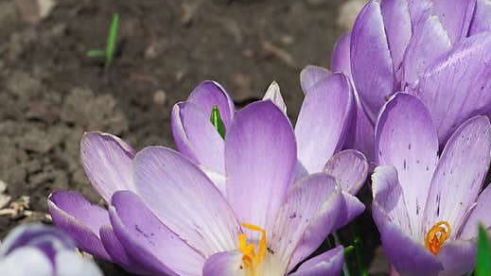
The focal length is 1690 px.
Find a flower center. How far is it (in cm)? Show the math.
Location: (251, 250)
Edge pixels: (252, 270), (253, 225)
Size in the image = sqrt((253 - 252)^2 + (270 - 225)^2) = 45 px
True size: about 1.1 cm
Distance = focal length * true size / size in the image = 1690 * 1.1 / 45 = 41.3 cm
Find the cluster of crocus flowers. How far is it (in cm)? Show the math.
Location: (227, 195)
Edge pixels: (54, 220), (366, 175)
Size in the image = sqrt((366 - 54)^2 + (220 - 175)^2) = 315 px
True size: about 7.6 cm
Distance = focal length * true size / size in the image = 1690 * 7.6 / 315 = 40.8 cm
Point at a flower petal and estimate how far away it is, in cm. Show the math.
Location: (408, 151)
Edge pixels: (400, 93), (419, 229)
Size in the image = sqrt((419 - 400)^2 + (229 - 93)^2) = 137 px
True size: about 3.3 cm
Distance = focal length * true size / size in the image = 1690 * 3.3 / 137 = 40.7 cm
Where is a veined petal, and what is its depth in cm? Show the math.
Location: (259, 164)
Edge pixels: (233, 248), (265, 100)
Size in the image = sqrt((265 - 233)^2 + (248 - 100)^2) = 151 px
True size: about 3.6 cm
Distance = focal length * true size / size in the image = 1690 * 3.6 / 151 = 40.3 cm
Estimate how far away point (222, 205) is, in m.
0.409
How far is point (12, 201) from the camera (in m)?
0.494
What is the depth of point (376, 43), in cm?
41.2
